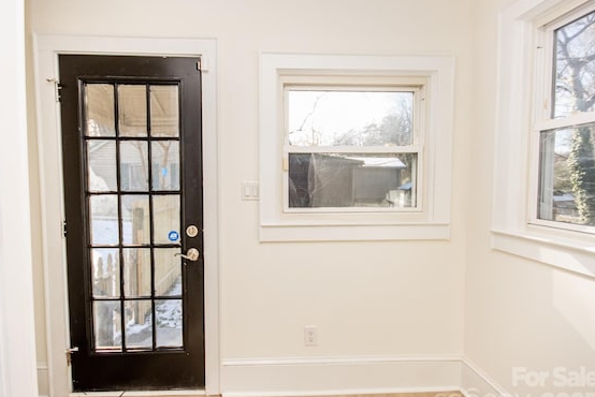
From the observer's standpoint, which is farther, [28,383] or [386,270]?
[386,270]

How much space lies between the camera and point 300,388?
196 centimetres

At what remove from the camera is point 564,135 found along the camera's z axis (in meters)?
1.55

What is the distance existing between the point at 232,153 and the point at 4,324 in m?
1.29

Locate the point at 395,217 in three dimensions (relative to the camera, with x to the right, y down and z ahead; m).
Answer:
(0.62, 0.12, 2.05)

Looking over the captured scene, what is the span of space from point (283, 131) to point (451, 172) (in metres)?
1.07

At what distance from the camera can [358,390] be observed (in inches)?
78.5

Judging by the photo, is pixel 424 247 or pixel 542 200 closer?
pixel 542 200

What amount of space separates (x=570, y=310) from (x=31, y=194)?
2.79m

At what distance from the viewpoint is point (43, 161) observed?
1.78 meters

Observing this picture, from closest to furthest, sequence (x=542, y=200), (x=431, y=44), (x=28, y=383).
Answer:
(x=28, y=383)
(x=542, y=200)
(x=431, y=44)

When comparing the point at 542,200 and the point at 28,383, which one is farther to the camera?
the point at 542,200

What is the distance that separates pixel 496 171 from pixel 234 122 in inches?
58.7

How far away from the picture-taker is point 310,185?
202cm

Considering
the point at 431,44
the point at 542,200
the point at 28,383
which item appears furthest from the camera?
the point at 431,44

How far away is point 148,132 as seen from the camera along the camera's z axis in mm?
1837

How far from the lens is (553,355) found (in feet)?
4.84

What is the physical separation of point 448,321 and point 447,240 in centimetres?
52

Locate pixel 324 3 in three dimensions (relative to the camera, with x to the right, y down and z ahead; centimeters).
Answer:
(16, -115, 189)

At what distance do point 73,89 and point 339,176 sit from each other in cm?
167

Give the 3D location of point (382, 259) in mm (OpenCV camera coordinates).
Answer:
(527, 379, 2004)

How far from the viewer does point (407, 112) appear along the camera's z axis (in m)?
2.08

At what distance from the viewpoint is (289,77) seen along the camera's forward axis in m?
1.95
